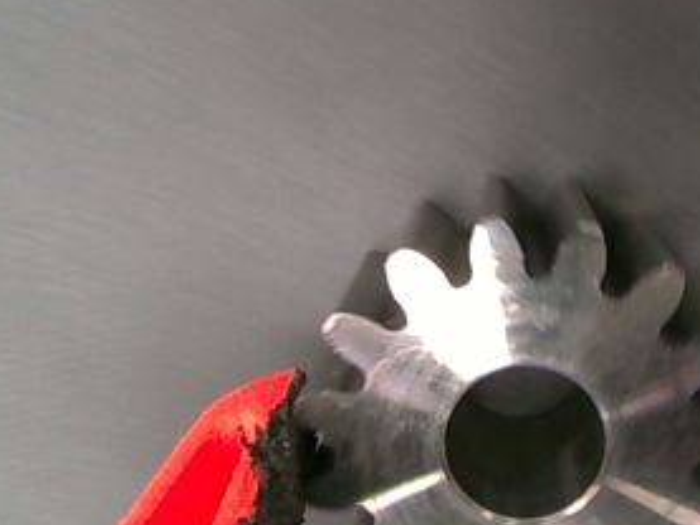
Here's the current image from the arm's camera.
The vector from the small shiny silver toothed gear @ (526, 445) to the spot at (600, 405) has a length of 9 mm.
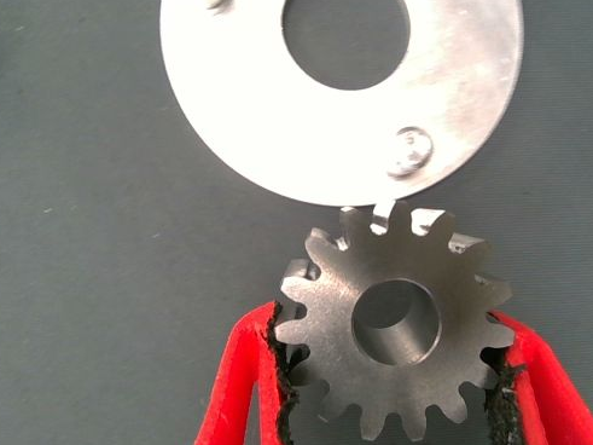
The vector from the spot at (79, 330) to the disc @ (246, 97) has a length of 103 mm.
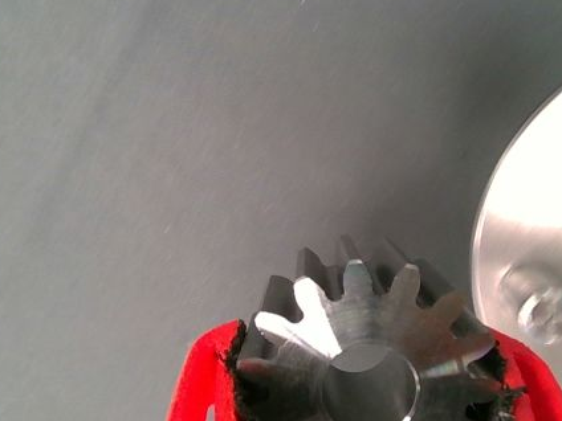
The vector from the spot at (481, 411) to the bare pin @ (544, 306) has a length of 80 mm.
